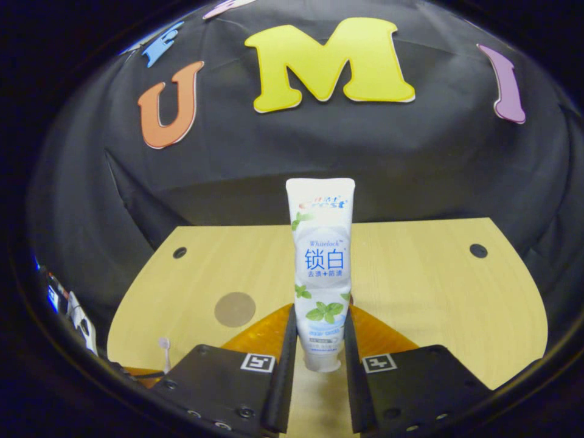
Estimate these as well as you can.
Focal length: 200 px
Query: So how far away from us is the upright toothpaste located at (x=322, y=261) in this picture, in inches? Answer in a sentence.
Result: From where the picture was taken, the upright toothpaste located at (x=322, y=261) is about 4.4 inches away.
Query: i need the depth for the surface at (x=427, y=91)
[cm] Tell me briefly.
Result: The surface at (x=427, y=91) sits 25.3 centimetres from the camera.
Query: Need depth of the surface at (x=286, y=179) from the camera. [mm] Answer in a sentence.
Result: The estimated depth of the surface at (x=286, y=179) from the camera is 494 millimetres.
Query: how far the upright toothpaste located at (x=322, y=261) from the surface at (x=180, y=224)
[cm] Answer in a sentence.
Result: distance from the upright toothpaste located at (x=322, y=261) to the surface at (x=180, y=224) is roughly 75.3 centimetres
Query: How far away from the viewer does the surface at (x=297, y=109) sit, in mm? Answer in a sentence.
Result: From the lens, the surface at (x=297, y=109) is about 381 millimetres away.
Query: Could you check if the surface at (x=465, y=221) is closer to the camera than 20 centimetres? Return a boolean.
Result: false
